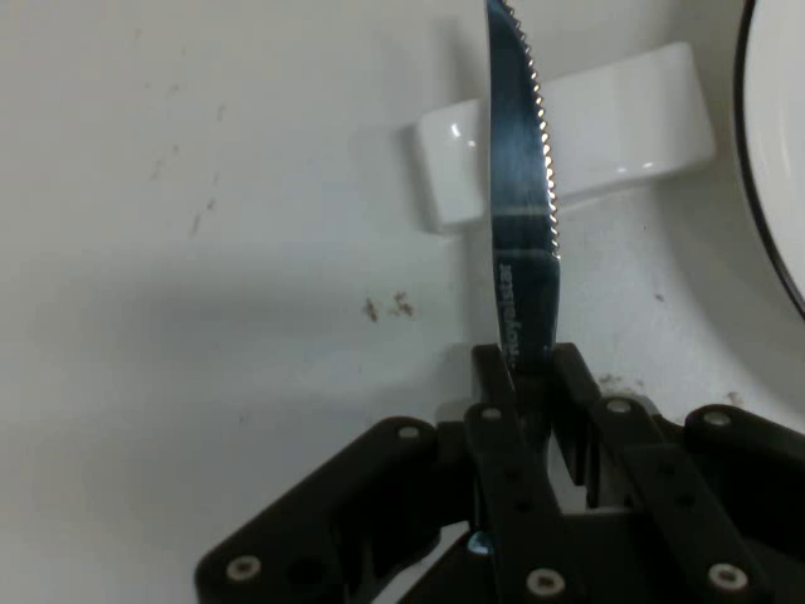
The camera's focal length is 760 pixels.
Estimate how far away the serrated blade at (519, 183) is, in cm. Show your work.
True span ≈ 1.5 cm
Opposite edges: (489, 185), (553, 181)
Apparent span = √((553 − 489)² + (185 − 181)²) = 64 px
Distance = focal length × true span / apparent span = 760 × 1.5 / 64 = 17.8 cm
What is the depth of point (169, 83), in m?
0.221
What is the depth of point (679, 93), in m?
0.192
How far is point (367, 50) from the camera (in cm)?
21.6
